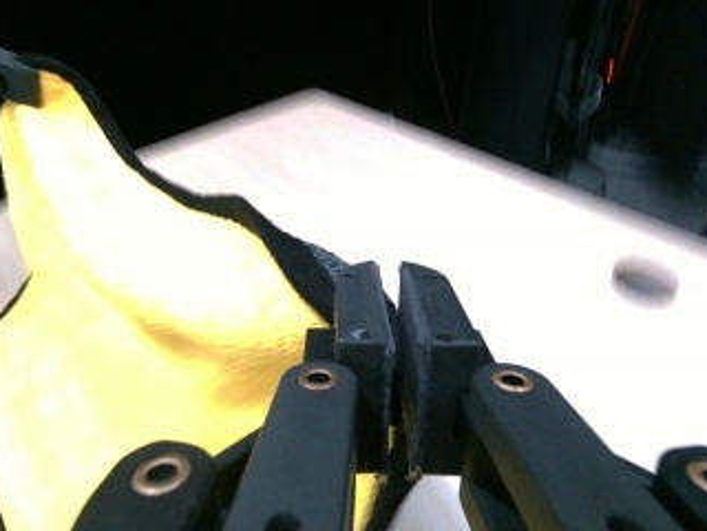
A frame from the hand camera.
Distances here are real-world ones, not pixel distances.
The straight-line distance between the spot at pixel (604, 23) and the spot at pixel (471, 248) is 161.5cm.
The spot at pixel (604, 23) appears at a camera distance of 164.9cm.
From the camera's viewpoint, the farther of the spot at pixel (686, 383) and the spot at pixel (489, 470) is the spot at pixel (686, 383).
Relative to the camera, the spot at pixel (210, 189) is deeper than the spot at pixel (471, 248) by 10.3cm.
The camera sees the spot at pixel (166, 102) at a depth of 105.3cm.
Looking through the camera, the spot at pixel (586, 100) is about 181.1cm away.
